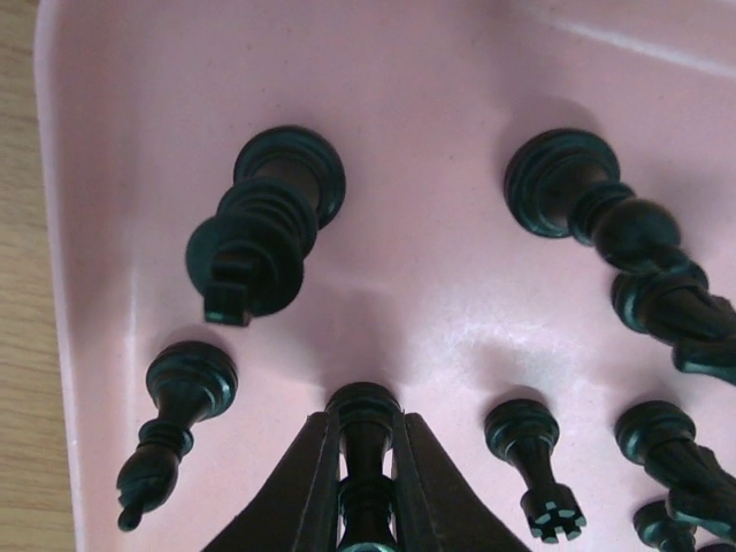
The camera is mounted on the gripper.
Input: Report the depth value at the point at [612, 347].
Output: 10.1cm
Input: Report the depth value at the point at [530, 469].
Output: 9.8cm
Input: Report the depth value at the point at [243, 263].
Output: 4.4cm
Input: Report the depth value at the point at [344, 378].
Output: 10.5cm
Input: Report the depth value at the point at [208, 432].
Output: 11.3cm
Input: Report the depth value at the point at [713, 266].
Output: 9.1cm
